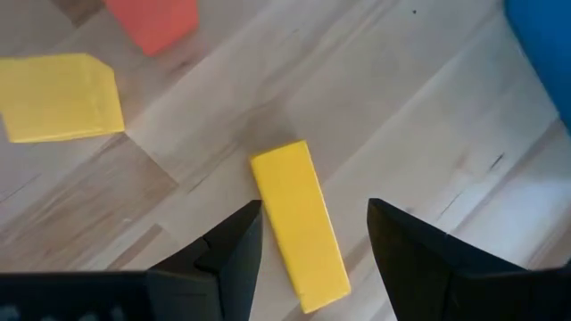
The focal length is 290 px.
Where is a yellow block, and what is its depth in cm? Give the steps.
Position in the image: (284, 172)
Endpoints: (275, 236), (329, 218)
Size in pixels = √((329 - 275)² + (236 - 218)²) = 57 px
True size ≈ 3.0 cm
Distance from the camera = focal length · true size / size in pixels = 290 · 3.0 / 57 = 15.3 cm
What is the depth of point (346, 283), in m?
0.16
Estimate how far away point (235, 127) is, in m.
0.15
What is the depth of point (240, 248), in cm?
7.4
